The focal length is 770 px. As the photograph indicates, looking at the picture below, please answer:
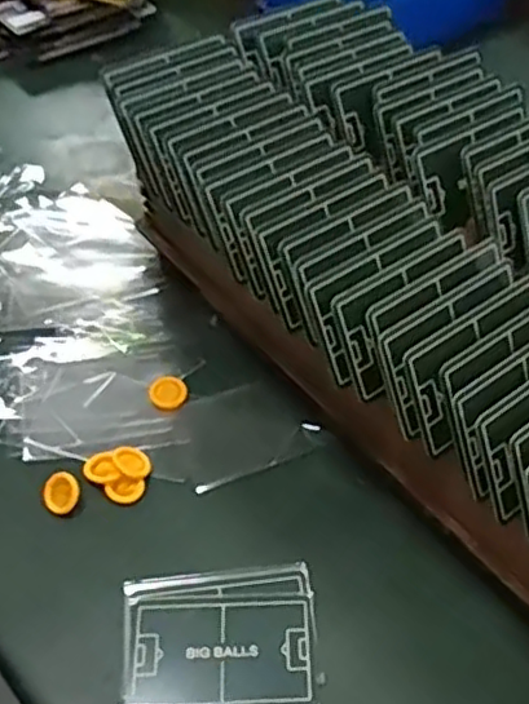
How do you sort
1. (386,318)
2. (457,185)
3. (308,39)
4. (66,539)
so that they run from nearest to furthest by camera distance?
(386,318) < (66,539) < (457,185) < (308,39)

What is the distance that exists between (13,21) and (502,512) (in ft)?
1.861

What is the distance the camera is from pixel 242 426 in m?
0.424

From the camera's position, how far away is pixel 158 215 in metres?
0.493

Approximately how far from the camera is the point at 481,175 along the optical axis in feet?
1.324

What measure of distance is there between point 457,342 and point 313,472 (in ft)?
0.387

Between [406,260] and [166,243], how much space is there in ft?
0.612

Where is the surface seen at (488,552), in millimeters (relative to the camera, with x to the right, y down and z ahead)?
(106, 95, 349)

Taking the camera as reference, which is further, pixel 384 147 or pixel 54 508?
pixel 384 147

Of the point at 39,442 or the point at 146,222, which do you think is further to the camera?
the point at 146,222

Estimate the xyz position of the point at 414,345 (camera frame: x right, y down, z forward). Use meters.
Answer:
(0.064, -0.002, 0.327)

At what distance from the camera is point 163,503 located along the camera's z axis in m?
0.398

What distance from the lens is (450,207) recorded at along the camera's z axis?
42.4cm

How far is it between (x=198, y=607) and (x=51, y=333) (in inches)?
7.77

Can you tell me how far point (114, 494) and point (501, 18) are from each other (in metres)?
0.569

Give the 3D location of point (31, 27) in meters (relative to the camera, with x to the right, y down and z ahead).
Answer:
(-0.182, -0.252, 0.668)

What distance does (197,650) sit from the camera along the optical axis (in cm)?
34.0

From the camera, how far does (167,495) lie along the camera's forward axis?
0.401 meters

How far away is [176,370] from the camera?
45.1cm

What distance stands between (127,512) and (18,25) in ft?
1.480

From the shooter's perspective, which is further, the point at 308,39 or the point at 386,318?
the point at 308,39

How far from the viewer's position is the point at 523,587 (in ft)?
1.113

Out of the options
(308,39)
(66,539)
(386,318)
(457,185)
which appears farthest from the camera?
(308,39)
